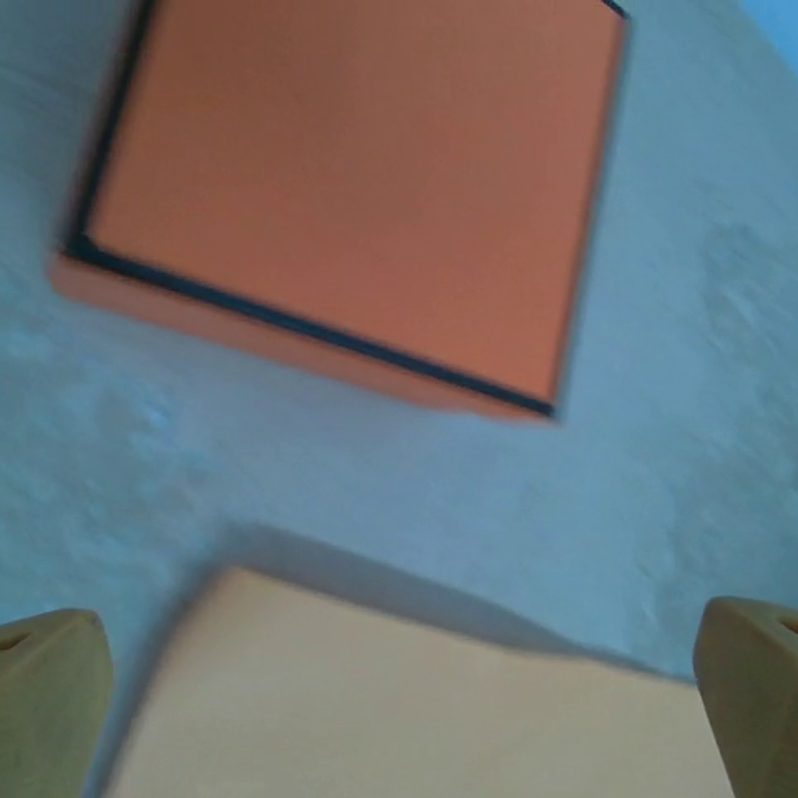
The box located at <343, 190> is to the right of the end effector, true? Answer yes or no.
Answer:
No.
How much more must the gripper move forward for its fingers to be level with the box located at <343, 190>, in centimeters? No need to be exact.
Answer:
11
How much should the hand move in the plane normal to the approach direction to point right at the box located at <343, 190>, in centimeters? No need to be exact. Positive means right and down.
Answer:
(-1, -5)
